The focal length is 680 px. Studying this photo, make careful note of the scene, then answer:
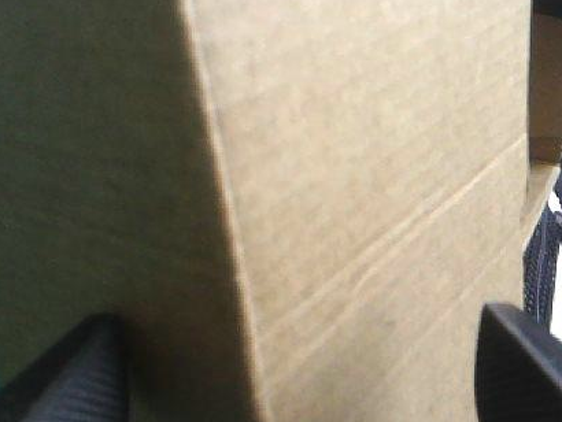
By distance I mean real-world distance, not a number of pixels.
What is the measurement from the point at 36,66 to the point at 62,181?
2.0 cm

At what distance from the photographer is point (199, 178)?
0.314 feet

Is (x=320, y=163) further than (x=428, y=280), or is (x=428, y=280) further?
(x=428, y=280)

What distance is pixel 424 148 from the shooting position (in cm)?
14.5

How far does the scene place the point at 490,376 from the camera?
4.42 inches

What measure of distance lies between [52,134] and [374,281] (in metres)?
0.067

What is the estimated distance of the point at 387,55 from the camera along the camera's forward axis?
127 millimetres

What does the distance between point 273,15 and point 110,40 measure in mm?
24

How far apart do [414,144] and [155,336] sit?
2.57 inches

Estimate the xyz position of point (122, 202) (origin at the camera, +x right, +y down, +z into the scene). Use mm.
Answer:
(-25, -1, 108)

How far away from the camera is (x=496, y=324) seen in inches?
4.23

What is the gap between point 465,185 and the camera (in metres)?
0.167

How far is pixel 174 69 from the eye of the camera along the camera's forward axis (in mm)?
90

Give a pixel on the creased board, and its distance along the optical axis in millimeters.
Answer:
[341,159], 119 millimeters

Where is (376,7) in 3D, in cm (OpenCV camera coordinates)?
(1.7, -3.7, 12.1)

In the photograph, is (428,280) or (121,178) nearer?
(121,178)

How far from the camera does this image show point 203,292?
0.106 m

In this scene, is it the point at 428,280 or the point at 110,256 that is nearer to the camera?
the point at 110,256
